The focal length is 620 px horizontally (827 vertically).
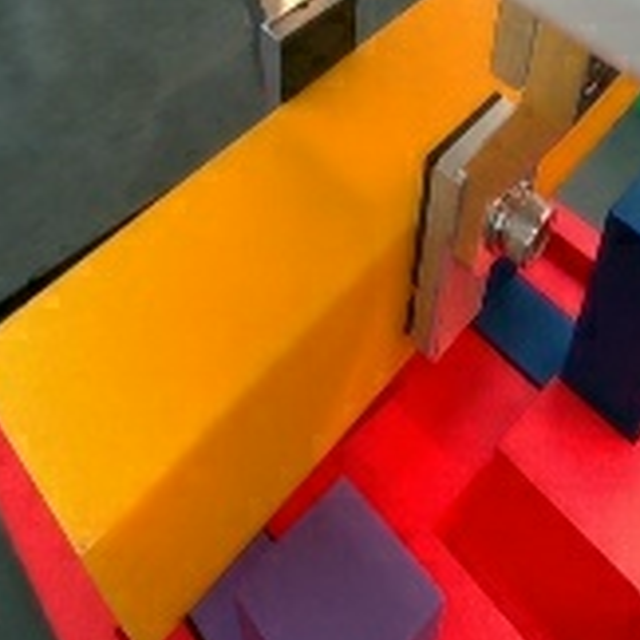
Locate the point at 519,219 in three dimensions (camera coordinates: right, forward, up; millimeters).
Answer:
(34, 106, 13)

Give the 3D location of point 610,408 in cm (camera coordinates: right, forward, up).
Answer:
(9.7, 20.3, -2.2)

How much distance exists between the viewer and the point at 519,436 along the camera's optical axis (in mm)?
204

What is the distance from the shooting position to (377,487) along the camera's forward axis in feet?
0.677

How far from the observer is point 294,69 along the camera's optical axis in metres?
0.132

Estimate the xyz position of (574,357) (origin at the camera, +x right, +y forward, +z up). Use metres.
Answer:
(0.087, 0.208, -0.010)

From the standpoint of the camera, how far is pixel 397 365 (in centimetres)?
13.6

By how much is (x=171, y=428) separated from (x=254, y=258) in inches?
1.15

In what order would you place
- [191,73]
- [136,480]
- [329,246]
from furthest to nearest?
[191,73], [329,246], [136,480]

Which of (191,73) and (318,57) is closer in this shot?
(318,57)

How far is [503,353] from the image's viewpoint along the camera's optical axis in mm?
238

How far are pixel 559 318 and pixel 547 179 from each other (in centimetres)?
9.8

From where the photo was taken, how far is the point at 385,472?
21.0cm

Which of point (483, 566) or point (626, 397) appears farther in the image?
point (483, 566)

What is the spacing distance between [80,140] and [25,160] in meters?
0.029

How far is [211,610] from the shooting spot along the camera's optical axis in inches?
7.24

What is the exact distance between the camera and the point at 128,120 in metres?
0.352

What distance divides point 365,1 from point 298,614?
1.222ft

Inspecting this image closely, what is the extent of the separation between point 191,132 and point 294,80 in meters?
0.250

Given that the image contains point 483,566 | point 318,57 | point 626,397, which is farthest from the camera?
point 483,566

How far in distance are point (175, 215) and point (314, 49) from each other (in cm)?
4.2

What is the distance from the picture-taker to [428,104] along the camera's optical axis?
0.437 ft
